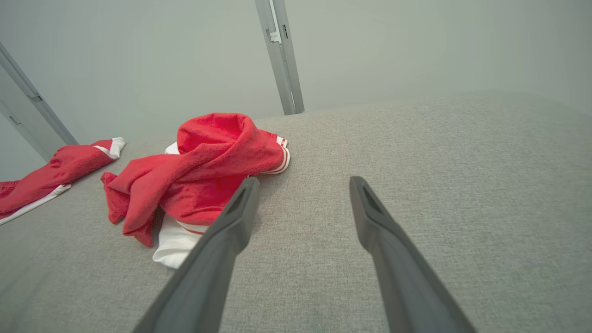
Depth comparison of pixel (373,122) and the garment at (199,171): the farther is pixel (373,122).
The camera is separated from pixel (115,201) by 27 centimeters.
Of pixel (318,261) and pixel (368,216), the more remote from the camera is pixel (318,261).
